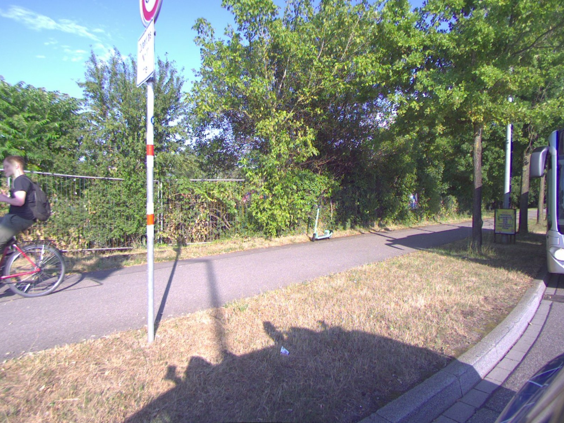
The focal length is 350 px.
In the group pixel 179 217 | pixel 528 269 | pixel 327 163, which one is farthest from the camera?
pixel 327 163

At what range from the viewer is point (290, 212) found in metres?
10.7

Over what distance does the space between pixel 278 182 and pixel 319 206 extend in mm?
1694

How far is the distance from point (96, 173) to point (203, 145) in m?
4.98

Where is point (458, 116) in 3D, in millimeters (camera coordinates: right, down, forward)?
(4746, -2458, 9783)

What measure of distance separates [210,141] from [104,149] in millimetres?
3528

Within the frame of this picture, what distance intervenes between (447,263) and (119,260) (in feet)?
22.7

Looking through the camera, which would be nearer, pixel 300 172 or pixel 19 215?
pixel 19 215

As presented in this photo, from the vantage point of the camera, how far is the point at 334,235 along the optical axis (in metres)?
12.5

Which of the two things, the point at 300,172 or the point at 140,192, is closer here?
the point at 140,192

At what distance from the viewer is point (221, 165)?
15.4 meters

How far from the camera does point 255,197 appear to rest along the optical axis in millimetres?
10451

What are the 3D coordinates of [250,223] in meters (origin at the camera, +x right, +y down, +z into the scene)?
(-0.96, 0.35, 10.68)

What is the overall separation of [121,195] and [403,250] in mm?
7797

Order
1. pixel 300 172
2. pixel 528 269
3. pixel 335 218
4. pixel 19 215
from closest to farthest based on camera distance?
1. pixel 19 215
2. pixel 528 269
3. pixel 300 172
4. pixel 335 218

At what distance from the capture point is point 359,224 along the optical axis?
15.2 meters

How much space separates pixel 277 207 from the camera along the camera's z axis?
982 centimetres

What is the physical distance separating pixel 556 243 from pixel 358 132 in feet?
24.2

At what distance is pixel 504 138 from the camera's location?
1614cm

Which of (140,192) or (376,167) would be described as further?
(376,167)

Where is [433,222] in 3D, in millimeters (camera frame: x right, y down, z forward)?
(8925, 652, 21419)

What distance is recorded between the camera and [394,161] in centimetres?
1699

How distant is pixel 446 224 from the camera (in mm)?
20940
